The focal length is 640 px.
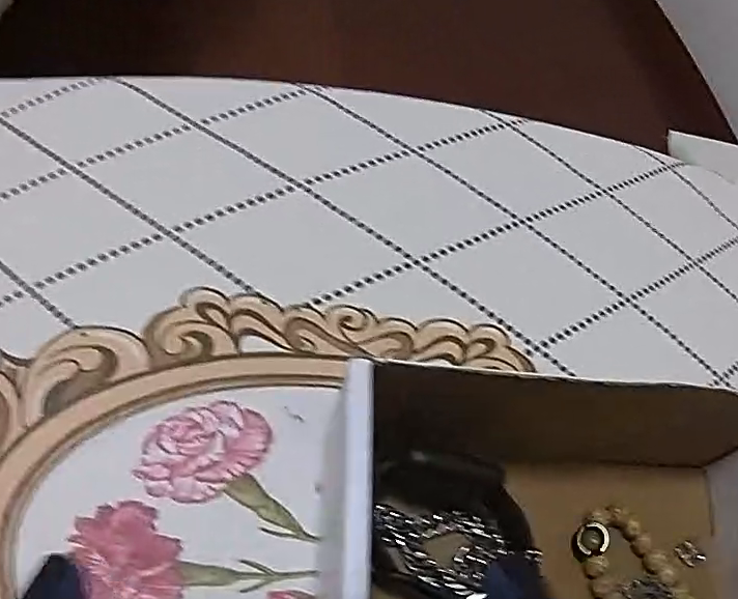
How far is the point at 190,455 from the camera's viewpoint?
21.5 cm

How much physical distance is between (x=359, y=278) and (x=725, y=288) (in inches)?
8.18

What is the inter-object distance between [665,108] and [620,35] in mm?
237

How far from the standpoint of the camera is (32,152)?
272 millimetres

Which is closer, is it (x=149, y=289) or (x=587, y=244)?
(x=149, y=289)

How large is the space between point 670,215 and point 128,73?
885 millimetres

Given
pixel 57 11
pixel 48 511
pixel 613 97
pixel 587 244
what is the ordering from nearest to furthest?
pixel 48 511
pixel 587 244
pixel 57 11
pixel 613 97

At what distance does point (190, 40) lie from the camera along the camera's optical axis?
1007mm

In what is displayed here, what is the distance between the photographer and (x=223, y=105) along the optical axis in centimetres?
30.7

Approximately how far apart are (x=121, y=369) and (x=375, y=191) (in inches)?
5.52

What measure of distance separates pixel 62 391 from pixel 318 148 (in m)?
0.163

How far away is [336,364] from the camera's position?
0.245 metres

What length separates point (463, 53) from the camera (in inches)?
44.12

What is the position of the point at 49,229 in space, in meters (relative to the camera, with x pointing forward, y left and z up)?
(0.252, 0.137, 0.034)

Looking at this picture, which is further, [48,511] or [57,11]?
[57,11]

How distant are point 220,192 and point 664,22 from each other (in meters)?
1.373

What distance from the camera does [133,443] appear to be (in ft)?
0.698

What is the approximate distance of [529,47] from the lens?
118.3 cm

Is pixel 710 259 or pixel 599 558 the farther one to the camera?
pixel 710 259

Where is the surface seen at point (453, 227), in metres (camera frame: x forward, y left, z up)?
(0.292, -0.039, 0.034)

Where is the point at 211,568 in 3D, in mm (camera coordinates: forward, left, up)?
(196, 52, -90)

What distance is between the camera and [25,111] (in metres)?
0.286

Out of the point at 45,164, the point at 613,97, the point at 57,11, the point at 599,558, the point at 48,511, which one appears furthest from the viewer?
the point at 613,97
